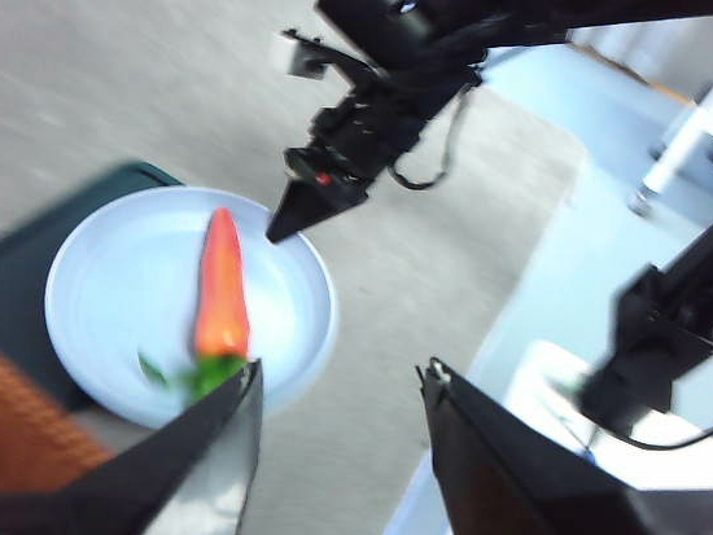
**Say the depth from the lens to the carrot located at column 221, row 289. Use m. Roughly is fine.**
0.50 metres

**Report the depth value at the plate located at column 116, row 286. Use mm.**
489 millimetres

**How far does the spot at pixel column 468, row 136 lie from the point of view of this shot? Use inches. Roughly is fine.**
33 inches

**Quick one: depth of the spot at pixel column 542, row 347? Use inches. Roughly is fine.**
24 inches

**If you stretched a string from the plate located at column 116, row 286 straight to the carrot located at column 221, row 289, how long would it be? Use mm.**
86 millimetres

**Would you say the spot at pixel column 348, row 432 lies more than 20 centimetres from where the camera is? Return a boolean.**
true

